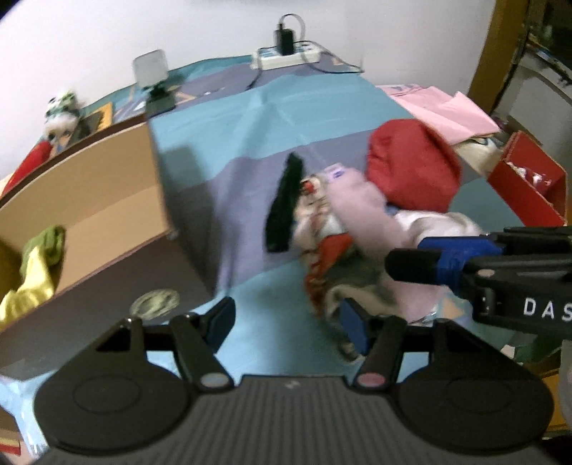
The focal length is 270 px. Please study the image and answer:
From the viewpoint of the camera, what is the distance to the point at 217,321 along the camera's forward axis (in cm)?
11.0

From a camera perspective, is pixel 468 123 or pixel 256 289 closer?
pixel 256 289

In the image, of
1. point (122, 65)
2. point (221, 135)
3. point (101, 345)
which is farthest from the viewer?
point (122, 65)

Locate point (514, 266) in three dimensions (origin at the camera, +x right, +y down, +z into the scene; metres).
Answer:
(0.082, 0.011, 0.074)

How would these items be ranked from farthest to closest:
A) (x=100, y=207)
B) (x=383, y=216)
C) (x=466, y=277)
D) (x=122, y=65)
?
(x=122, y=65), (x=100, y=207), (x=383, y=216), (x=466, y=277)

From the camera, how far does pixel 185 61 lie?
0.522 meters

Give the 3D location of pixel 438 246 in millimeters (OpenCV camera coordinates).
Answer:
(75, 5, 126)

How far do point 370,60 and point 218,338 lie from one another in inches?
37.49

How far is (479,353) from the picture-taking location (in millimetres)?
62

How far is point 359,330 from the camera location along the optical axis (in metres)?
0.106

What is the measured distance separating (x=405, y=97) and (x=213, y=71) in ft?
1.820

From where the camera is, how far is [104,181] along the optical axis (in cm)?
28.4

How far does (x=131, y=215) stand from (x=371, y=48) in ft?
2.831

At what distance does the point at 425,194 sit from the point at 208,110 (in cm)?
40.7

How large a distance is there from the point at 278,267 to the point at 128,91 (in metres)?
0.616

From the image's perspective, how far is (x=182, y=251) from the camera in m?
0.173

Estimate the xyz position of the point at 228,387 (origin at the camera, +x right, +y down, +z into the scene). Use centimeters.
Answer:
(-1.6, 3.6, 5.5)

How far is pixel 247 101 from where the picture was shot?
44.8cm

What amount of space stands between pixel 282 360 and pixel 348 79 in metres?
0.575

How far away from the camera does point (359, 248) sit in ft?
0.728

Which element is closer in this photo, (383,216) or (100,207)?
(383,216)

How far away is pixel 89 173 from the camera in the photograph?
26.3 centimetres

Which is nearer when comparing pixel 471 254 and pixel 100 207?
pixel 471 254
